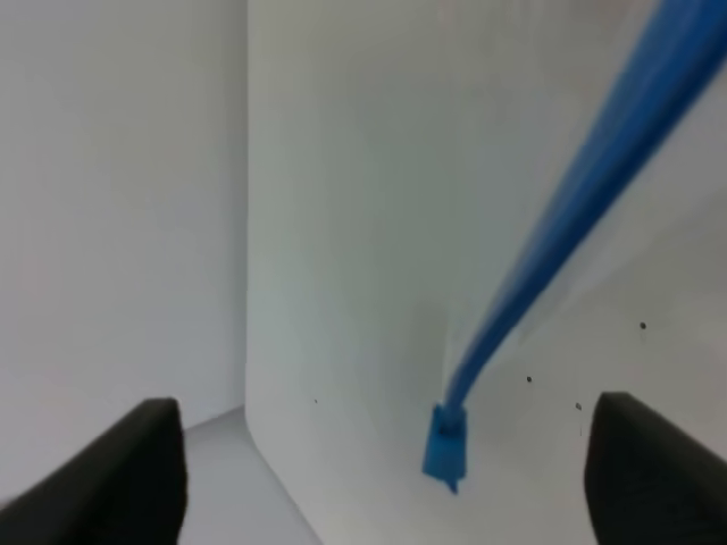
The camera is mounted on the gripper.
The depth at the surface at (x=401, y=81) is 327 millimetres.
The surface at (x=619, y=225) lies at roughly 251 millimetres from the camera.
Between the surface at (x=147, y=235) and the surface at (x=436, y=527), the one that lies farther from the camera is the surface at (x=147, y=235).
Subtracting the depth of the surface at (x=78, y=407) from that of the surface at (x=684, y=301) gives -349 millimetres.
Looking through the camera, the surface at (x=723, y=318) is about 229 millimetres away.
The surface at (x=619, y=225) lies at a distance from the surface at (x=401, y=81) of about 129 millimetres.
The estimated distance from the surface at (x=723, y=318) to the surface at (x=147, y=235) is 410 millimetres.
